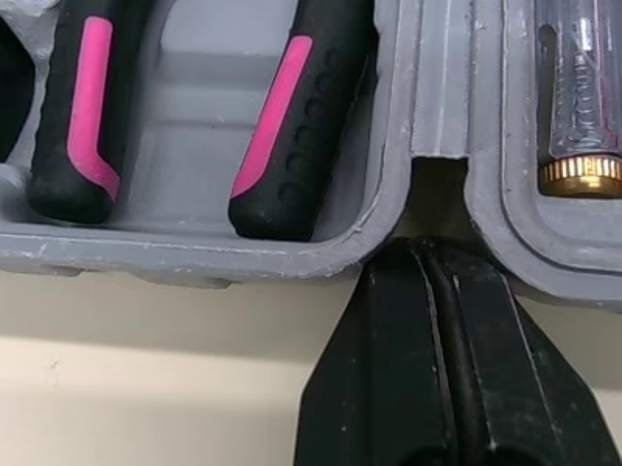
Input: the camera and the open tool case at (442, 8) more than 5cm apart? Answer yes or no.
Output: Yes
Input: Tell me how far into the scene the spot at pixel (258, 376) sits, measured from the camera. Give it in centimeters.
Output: I'd say 10cm.
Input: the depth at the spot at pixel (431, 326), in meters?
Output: Approximately 0.07m.
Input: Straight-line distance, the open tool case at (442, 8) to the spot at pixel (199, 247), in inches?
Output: Estimated: 2in.
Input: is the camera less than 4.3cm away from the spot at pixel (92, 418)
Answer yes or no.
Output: No
